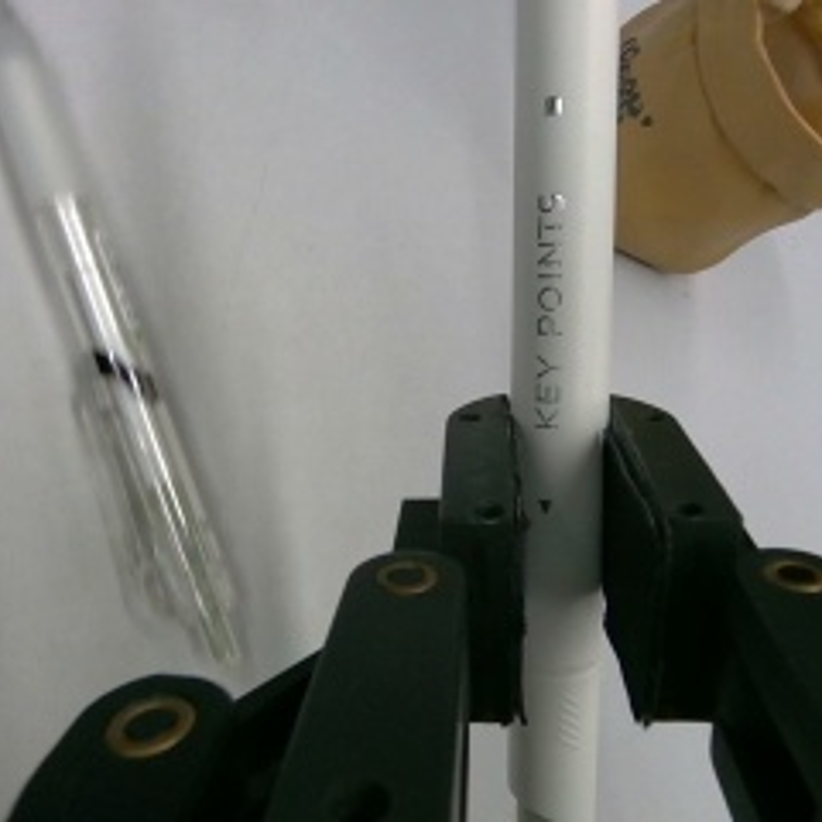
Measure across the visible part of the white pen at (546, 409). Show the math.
Physical size ≈ 1.2 cm
Edge pixels: (511, 409), (607, 411)
Size in the image = √((607 - 511)² + (411 - 409)²) = 96 px
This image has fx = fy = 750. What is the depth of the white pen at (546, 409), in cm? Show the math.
Distance from the camera = focal length · physical size / size in the image = 750 · 1.2 / 96 = 9.4 cm
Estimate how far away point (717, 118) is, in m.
0.199
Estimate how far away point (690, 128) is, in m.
0.206
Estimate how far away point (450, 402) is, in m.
0.198
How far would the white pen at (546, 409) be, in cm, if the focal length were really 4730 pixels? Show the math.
Distance from the camera = focal length · physical size / size in the image = 4730 · 1.2 / 96 = 59.1 cm
